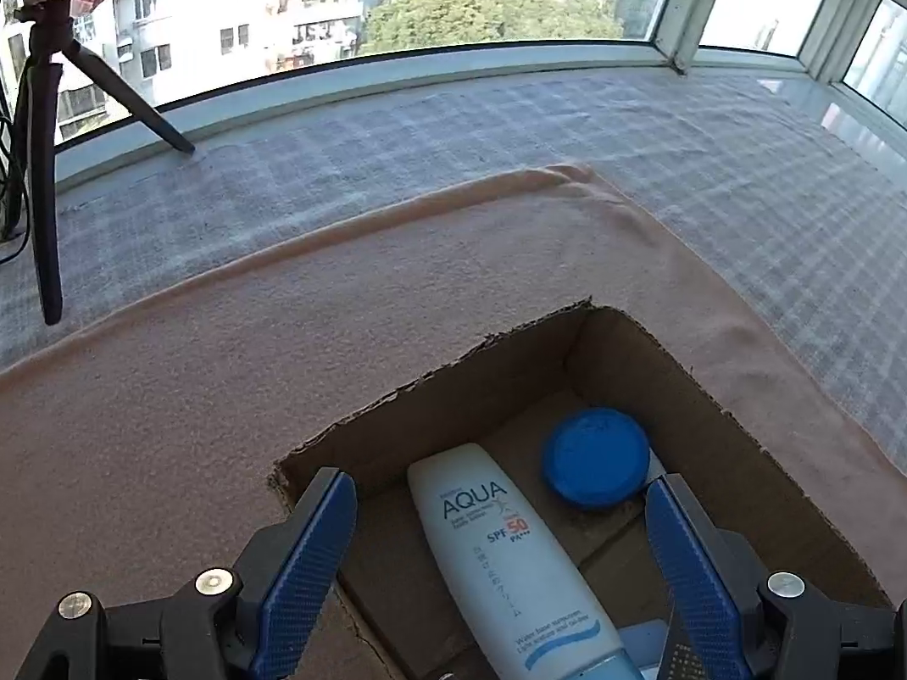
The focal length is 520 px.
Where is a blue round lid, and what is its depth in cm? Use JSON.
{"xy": [598, 456], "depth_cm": 23.8}
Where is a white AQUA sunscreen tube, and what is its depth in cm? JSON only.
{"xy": [516, 565], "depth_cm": 18.1}
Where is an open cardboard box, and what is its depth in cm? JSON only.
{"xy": [489, 357], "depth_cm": 21.5}
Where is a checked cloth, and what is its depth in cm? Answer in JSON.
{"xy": [796, 200], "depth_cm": 52.1}
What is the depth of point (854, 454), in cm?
29.7
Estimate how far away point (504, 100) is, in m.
0.511
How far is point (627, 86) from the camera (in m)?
0.621
